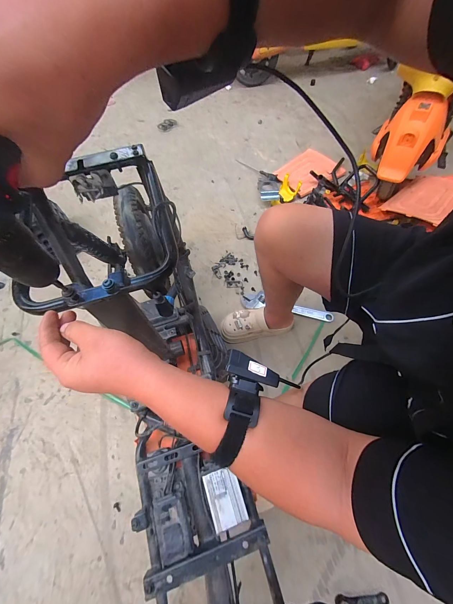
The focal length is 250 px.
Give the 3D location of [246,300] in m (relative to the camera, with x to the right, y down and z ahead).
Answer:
(0.082, -0.013, 0.991)

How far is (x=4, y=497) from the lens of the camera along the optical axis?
0.758 meters

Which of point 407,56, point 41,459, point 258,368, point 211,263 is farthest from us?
point 211,263

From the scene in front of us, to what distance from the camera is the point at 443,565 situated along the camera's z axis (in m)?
0.184

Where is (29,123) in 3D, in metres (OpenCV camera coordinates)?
(-0.117, -0.107, 0.147)

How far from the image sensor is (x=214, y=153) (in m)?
1.390

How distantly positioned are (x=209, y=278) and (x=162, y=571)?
32.78 inches

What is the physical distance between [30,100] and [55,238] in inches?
15.19

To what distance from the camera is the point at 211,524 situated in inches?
19.52

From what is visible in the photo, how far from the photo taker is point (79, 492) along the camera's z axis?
753mm

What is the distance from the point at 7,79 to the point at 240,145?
1571 millimetres

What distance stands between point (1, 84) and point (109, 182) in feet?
1.135

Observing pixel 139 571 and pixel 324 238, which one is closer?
pixel 324 238

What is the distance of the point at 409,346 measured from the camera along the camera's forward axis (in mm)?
290

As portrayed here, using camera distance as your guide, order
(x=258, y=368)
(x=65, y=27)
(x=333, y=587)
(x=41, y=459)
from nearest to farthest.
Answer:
(x=65, y=27) → (x=258, y=368) → (x=333, y=587) → (x=41, y=459)

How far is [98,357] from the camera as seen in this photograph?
10.15 inches

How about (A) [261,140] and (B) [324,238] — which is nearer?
(B) [324,238]

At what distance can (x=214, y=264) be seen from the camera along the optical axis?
1088mm

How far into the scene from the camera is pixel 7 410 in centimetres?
86.5

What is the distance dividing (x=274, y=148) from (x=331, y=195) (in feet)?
1.952

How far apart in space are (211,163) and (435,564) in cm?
155.6

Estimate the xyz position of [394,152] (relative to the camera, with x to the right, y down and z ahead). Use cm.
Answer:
(66.0, -59.0, 93.6)
